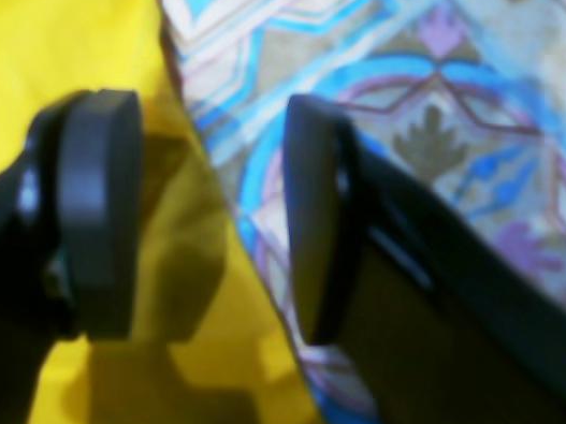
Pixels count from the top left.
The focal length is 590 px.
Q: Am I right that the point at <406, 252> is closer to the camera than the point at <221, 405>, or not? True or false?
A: true
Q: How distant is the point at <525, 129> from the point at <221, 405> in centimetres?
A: 9.4
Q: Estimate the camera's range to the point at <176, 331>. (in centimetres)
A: 13.1
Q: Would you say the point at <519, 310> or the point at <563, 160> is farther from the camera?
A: point at <563, 160>
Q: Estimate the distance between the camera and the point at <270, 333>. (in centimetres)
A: 13.3
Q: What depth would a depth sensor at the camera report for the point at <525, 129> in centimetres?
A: 14.6
